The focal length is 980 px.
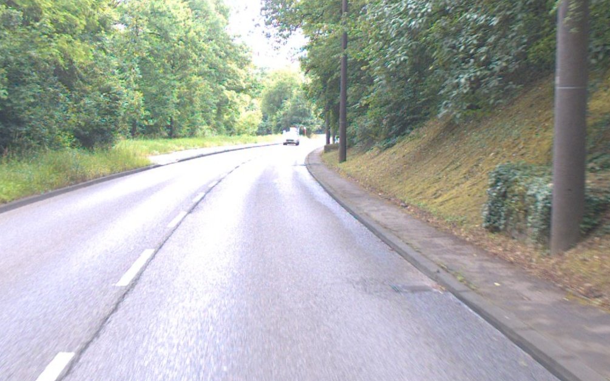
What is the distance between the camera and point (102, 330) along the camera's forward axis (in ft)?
25.2

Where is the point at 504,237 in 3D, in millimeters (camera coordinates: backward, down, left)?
(-13267, 590, -2642)

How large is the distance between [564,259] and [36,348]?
607 cm

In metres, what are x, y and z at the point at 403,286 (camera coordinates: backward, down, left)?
(-10.32, 0.95, -1.03)

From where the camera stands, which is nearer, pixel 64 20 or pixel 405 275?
pixel 405 275

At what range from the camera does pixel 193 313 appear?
8.45 meters

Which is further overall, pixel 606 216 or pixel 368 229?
pixel 368 229

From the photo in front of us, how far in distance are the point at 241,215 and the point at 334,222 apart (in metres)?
2.18

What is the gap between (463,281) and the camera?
1007 cm

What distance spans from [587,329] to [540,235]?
436cm

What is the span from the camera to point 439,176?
21.5 meters

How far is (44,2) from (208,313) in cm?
2234

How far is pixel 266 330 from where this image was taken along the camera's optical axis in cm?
784

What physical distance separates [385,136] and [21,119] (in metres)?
18.2

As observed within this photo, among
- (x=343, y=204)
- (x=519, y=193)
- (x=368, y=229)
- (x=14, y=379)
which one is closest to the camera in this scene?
(x=14, y=379)

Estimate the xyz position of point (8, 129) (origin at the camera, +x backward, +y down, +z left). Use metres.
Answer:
(-23.70, -1.43, 7.29)

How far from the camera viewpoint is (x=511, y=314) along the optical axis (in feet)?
27.1

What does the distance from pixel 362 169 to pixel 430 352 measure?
1087 inches

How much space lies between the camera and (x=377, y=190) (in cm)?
2519

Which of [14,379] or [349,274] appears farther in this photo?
[349,274]

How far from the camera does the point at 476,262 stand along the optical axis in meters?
10.4

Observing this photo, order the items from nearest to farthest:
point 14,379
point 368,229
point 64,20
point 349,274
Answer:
point 14,379, point 349,274, point 368,229, point 64,20

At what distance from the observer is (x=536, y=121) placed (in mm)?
19664
